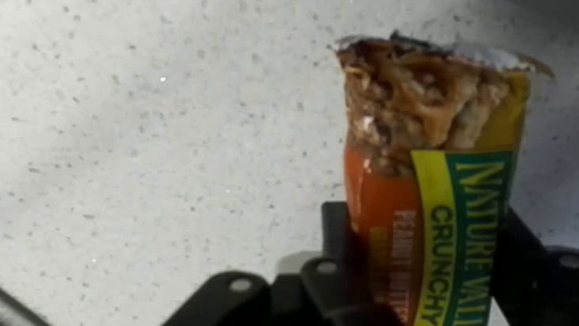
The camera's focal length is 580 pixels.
* **distance camera to the spot at (13, 259):** 26 centimetres
* **closer: the spot at (38, 254) or the spot at (534, 52):** the spot at (534, 52)
* **the spot at (161, 172) depth estimate:** 24 centimetres
* **depth order the spot at (522, 149) vs the spot at (452, 106) - farther:** the spot at (522, 149)
* **the spot at (291, 242) range from camera:** 25 centimetres
* **the spot at (13, 259) ↔ the spot at (522, 149) distance:** 22 centimetres
* **3D dist the spot at (291, 242) to the spot at (452, 106):** 13 centimetres
